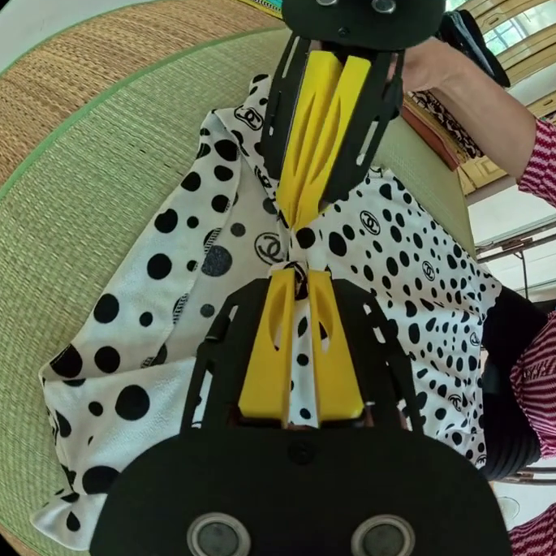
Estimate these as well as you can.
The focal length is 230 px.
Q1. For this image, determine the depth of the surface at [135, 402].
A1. 12.9 centimeters

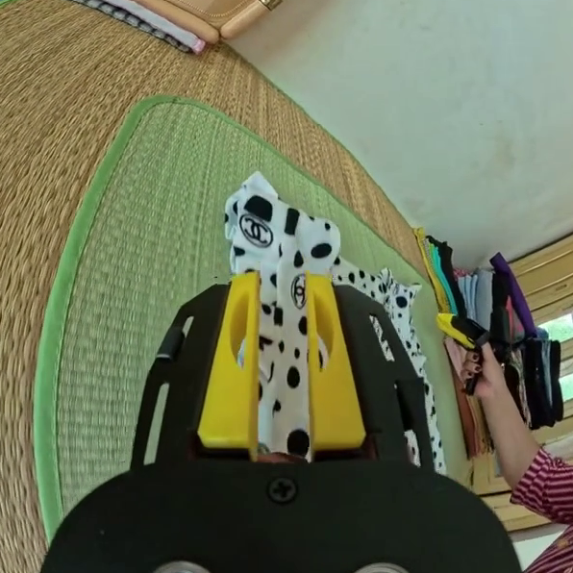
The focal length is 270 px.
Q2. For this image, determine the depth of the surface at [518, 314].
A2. 120.6 centimeters

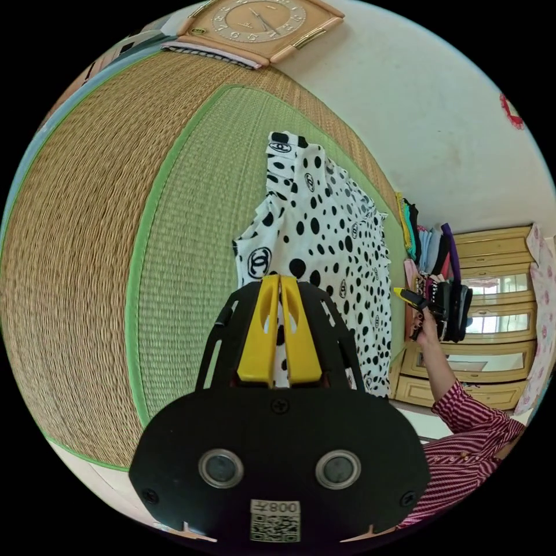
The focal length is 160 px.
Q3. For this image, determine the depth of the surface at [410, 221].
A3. 88.9 centimeters

